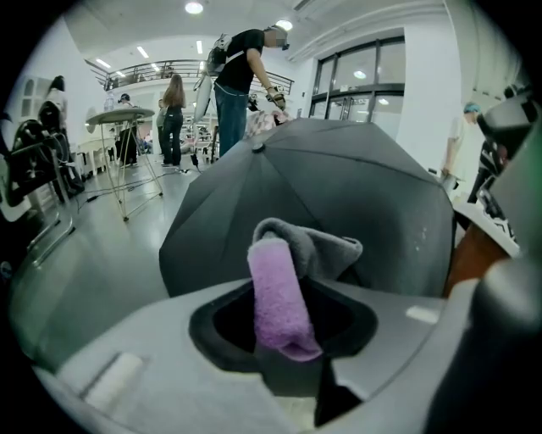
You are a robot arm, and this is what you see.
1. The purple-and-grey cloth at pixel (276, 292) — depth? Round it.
7 cm
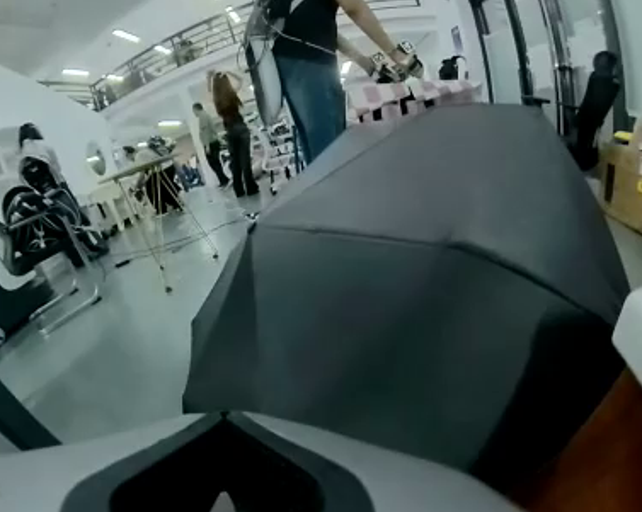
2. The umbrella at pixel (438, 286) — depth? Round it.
23 cm
